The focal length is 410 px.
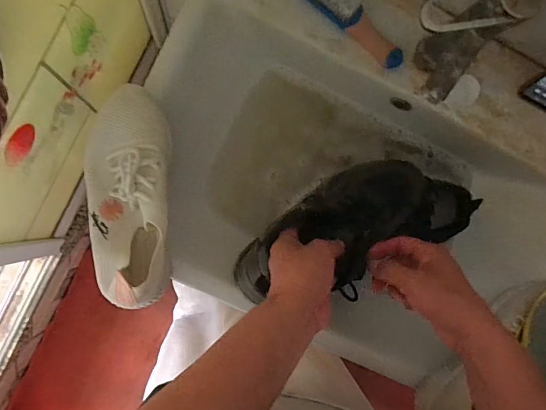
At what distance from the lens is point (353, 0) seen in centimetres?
49.7

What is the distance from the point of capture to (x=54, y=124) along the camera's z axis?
0.748 m

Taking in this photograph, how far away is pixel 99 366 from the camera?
1320 millimetres

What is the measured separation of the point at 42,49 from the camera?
23.83 inches

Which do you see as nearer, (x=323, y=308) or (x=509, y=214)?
(x=323, y=308)

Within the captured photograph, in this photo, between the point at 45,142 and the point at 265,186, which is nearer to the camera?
the point at 265,186

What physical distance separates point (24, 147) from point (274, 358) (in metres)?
0.589

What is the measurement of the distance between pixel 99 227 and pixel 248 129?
268 millimetres

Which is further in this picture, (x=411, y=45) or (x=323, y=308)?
(x=411, y=45)

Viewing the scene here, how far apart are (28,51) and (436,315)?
621 mm

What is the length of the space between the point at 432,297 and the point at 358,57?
12.82 inches

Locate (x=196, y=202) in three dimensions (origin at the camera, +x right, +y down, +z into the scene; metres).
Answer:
(-0.110, -0.003, 0.588)

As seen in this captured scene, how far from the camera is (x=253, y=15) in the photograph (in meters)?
0.524

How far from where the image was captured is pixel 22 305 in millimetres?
1070

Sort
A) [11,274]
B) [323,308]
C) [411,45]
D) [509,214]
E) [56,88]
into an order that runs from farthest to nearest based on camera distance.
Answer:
[11,274]
[56,88]
[509,214]
[411,45]
[323,308]

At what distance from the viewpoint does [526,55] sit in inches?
20.85

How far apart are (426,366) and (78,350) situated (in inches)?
45.42

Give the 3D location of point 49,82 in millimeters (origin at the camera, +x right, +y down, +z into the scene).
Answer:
(-356, -194, 662)

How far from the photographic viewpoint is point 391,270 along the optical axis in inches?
15.52

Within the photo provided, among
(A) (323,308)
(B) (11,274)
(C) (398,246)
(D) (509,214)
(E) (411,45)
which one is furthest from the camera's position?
(B) (11,274)

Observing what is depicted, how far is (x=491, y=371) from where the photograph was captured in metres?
0.332

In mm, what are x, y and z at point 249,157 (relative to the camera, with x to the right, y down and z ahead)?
(-36, -71, 623)

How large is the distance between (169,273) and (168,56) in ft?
0.915
